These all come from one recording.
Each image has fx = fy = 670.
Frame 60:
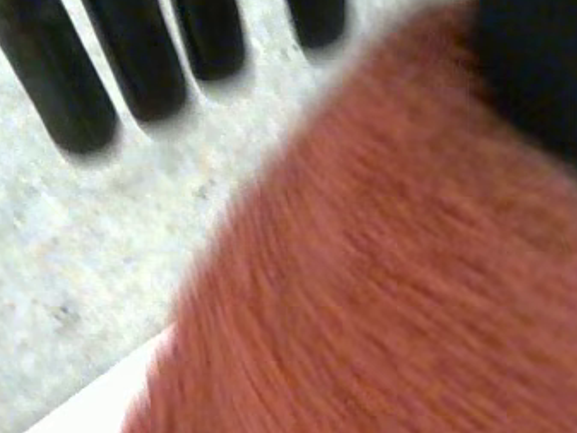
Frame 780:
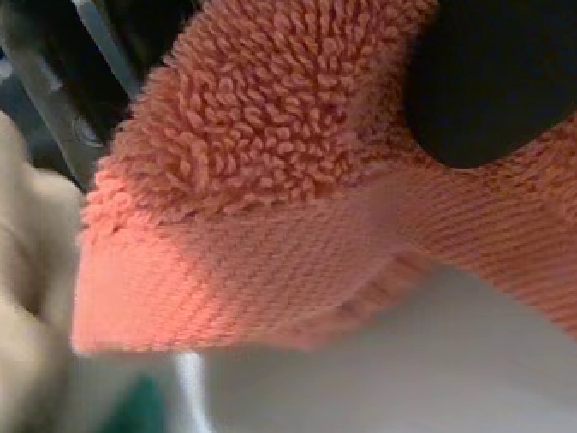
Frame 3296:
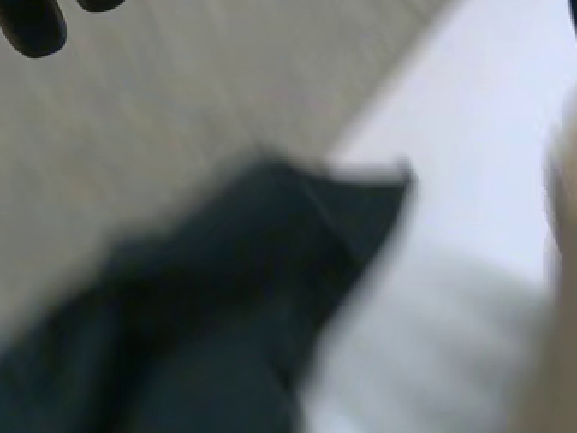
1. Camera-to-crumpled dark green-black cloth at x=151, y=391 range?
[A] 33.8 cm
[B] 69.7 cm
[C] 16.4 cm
[A] 33.8 cm
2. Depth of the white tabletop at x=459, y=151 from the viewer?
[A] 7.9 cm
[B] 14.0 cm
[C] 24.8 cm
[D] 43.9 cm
[D] 43.9 cm
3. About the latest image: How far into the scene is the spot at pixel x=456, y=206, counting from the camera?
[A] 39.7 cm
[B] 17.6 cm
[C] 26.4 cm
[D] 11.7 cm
[A] 39.7 cm
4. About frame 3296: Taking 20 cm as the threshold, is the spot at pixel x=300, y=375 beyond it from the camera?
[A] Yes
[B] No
[A] Yes
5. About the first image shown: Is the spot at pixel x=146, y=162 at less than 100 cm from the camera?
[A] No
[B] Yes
[B] Yes
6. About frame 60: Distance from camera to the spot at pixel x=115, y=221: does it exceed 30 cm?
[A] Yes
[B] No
[A] Yes
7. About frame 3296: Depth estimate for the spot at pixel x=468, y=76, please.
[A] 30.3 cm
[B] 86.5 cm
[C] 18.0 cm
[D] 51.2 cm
[D] 51.2 cm
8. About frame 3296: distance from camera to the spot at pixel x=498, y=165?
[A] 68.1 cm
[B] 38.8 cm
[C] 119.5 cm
[B] 38.8 cm
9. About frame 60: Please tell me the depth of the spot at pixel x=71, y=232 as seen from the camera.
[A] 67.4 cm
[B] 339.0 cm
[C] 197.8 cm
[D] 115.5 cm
[A] 67.4 cm
